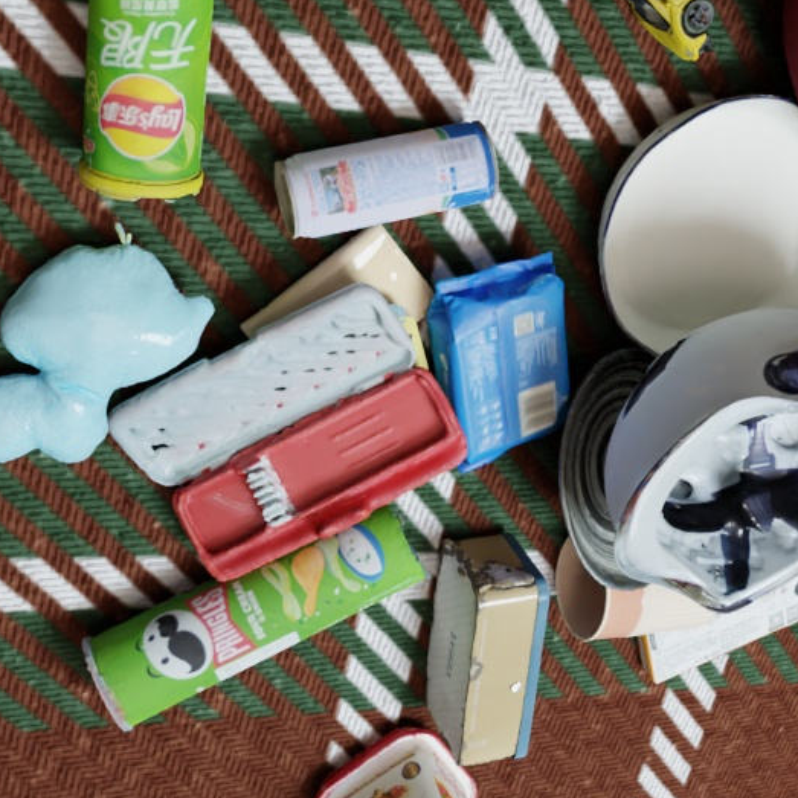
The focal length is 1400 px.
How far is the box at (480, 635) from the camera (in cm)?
107.2
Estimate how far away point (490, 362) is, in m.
0.950
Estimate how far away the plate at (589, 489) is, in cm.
103.7
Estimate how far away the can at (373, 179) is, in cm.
88.7
